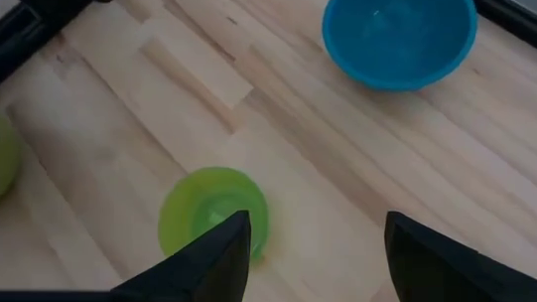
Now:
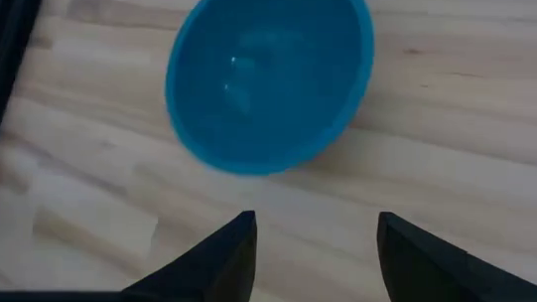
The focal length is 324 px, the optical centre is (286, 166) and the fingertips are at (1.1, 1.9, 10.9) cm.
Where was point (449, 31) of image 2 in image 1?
[502, 70]
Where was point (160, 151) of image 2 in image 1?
[276, 45]
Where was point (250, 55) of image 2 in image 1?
[388, 15]
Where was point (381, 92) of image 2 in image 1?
[446, 84]
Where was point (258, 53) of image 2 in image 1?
[393, 17]
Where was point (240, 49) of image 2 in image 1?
[384, 8]
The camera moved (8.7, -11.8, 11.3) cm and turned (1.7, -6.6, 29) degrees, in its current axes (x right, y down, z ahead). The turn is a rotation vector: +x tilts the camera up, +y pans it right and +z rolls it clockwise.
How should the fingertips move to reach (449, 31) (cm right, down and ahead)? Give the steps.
Match in image 1: (502, 70)
Lens distortion: small
Without the rotation = (502, 70) rotated by (-1.7, 6.6, -29) degrees = (476, -35)
Shift in y = -35 - 31 = -66 px
Pixels from centre = -35 - 166 = -201 px
Depth = (focal length × move down - pixels from centre × move ahead) / shift = (324 × (-11.8) - (-201) × 11.3) / (-66) = (-3823.2 - (-2271.3)) / (-66) = -1551.9 / (-66) = 23.5 cm
Right of the camera = (x - centre x) × depth / focal length = (449 - 286) × 23.5 / 324 = 11.8 cm
Down from the camera = (y - centre y) × depth / focal length = (31 - 166) × 23.5 / 324 = -9.8 cm
From the fingertips = (right, down, depth) - fingertips = (11.8, -9.8, 23.5) - (1.1, 1.9, 10.9) = (10.7, -11.7, 12.6) cm
Between the fingers? no
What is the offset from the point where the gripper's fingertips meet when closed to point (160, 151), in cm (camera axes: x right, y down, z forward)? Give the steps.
Match in image 1: (276, 45)
Lens distortion: small
Without the rotation = (276, 45) rotated by (-1.7, 6.6, -29) degrees = (258, 67)
Shift in x = 258 - 160 = 98 px
Pixels from centre = 258 - 286 = -28 px
Depth = (focal length × move right - pixels from centre × move ahead) / shift = (324 × 8.7 - (-28) × 11.3) / 98 = (2818.8 - (-316.4)) / 98 = 3135.2 / 98 = 32.0 cm
Right of the camera ≈ -12.6 cm
Down from the camera ≈ -1.4 cm
From the fingertips = (right, down, depth) - fingertips = (-12.6, -1.4, 32.0) - (1.1, 1.9, 10.9) = (-13.7, -3.3, 21.1) cm
Between the fingers? no
